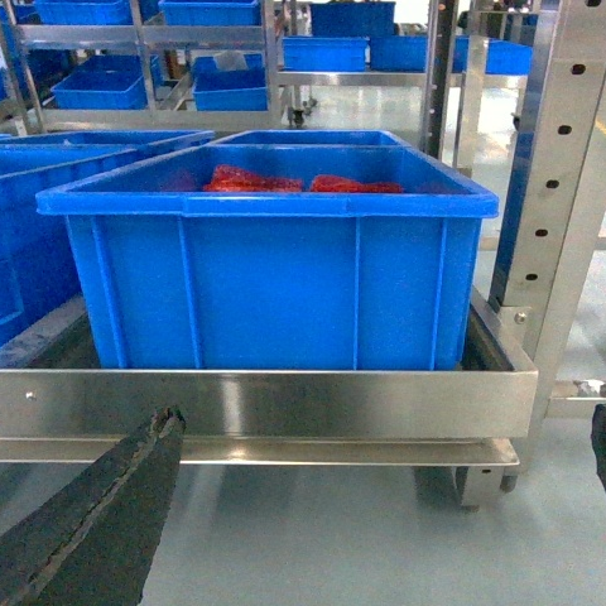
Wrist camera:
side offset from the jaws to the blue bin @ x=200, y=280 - Left 12.7cm
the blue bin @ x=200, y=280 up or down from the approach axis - Down
